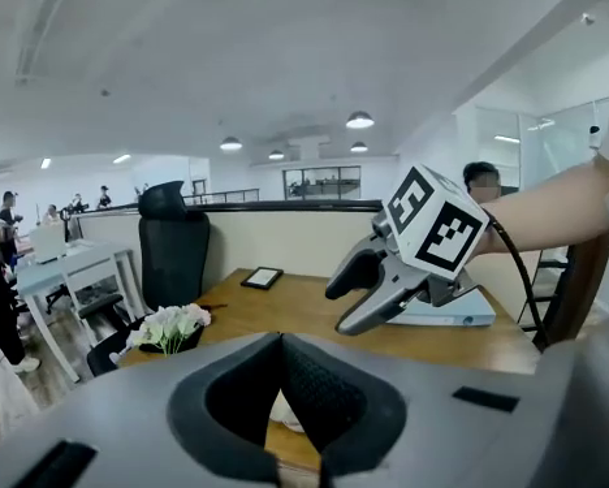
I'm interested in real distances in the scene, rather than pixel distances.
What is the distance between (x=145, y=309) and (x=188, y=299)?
99.8 cm

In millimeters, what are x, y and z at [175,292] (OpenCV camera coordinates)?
(-591, 230, 776)

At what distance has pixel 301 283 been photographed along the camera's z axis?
73.3cm

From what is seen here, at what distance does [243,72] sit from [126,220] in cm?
363.2

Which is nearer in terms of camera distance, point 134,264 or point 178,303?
point 178,303

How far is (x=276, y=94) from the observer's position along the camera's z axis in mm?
3803

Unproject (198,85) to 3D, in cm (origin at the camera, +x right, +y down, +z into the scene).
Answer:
(-203.7, -321.2, 288.8)

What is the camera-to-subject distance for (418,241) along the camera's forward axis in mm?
153

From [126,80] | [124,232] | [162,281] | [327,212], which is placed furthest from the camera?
[126,80]

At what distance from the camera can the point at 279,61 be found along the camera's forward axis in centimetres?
275.4

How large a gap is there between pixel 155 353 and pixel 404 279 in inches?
20.89

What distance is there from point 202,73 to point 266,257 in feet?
13.336

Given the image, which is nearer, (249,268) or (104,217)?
(249,268)

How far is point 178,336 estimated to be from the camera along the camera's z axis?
391 mm

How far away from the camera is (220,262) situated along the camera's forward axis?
89.4 centimetres

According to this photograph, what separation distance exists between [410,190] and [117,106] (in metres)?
4.824

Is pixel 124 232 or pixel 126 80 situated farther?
pixel 126 80

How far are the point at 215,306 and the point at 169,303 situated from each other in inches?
17.21

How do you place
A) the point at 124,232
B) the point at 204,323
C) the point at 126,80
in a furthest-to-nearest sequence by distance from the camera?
the point at 126,80
the point at 124,232
the point at 204,323

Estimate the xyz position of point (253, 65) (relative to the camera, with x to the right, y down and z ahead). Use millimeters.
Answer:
(-846, -3288, 2736)

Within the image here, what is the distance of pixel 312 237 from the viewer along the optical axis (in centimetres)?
75.0

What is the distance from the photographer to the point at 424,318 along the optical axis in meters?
0.473

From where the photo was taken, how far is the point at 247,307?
1.884 feet
